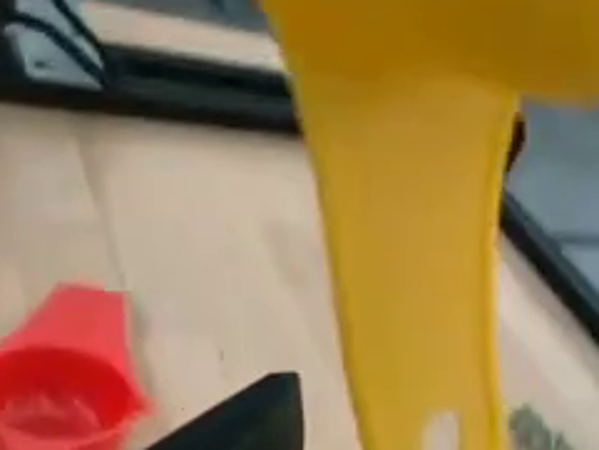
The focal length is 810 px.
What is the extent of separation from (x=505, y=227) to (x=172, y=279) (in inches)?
10.87

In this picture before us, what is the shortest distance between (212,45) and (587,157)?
9.320 feet

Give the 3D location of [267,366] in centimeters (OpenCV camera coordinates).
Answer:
(-1.5, 7.0, 40.3)

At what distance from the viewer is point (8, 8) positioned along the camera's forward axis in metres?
0.518

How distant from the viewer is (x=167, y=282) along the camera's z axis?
1.419ft

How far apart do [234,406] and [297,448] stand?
0.013 metres

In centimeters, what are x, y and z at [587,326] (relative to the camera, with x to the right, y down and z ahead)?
(19.5, 6.9, 52.0)

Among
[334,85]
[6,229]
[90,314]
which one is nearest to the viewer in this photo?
[334,85]

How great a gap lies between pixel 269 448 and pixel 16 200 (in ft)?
1.280

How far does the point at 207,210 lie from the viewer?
0.501 m

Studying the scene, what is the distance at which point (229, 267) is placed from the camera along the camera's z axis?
0.461m

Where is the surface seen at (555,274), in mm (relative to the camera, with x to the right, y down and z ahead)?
(182, 35, 552)

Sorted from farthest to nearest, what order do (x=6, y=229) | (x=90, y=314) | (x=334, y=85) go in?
(x=6, y=229)
(x=90, y=314)
(x=334, y=85)

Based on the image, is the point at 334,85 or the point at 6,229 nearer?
the point at 334,85

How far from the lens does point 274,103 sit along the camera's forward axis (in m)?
0.613

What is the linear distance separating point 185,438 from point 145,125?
49.0 centimetres

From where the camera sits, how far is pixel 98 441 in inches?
11.78

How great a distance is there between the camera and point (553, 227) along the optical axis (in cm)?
259.9

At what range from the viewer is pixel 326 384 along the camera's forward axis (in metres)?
0.405

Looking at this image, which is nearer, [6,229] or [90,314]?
[90,314]

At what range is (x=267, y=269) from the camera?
0.469 m

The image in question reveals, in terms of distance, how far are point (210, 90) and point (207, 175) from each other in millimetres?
89
